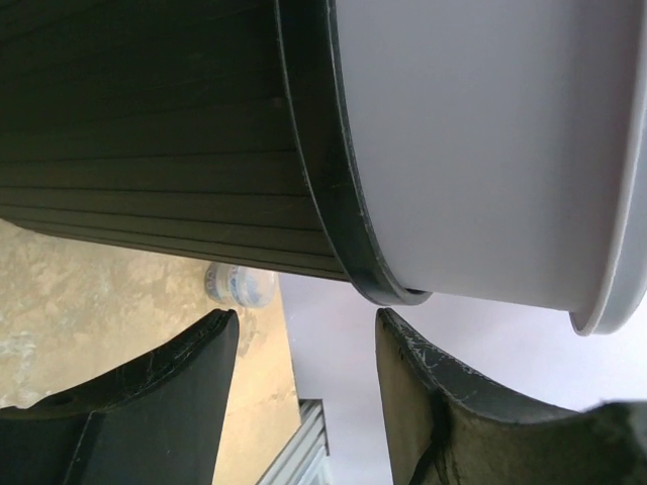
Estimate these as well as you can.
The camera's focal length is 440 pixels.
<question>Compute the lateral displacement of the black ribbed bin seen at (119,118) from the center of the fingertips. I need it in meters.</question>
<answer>Left 0.070 meters.</answer>
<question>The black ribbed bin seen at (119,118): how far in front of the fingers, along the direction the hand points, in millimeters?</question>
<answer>62 millimeters.</answer>
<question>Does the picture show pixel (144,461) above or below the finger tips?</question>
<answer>Below.</answer>
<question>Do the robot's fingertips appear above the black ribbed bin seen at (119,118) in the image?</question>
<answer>No.</answer>
